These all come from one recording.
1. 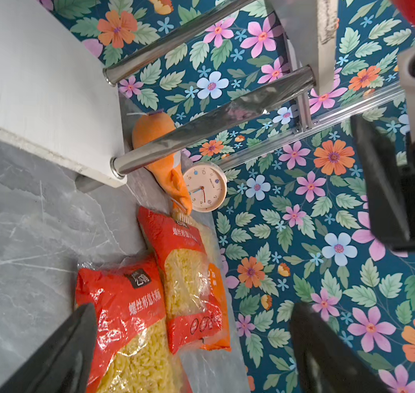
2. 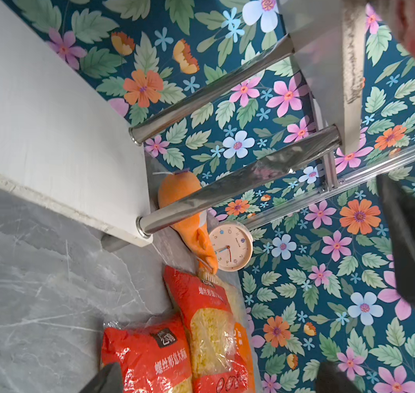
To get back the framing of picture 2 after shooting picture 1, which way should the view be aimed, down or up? up
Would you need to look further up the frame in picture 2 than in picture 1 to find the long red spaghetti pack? no
